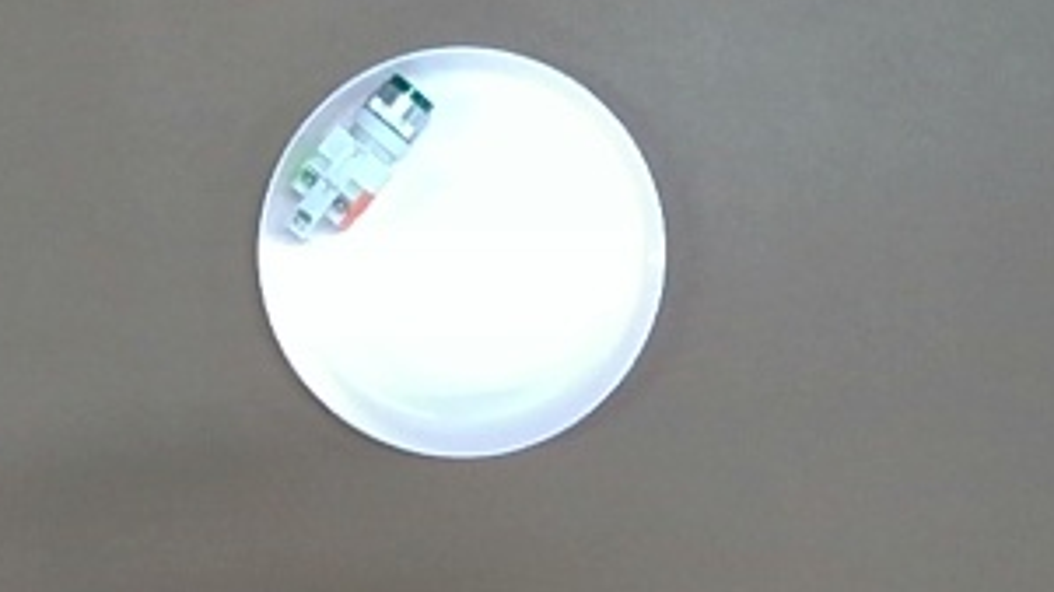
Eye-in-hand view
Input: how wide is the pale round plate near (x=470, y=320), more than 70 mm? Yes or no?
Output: yes
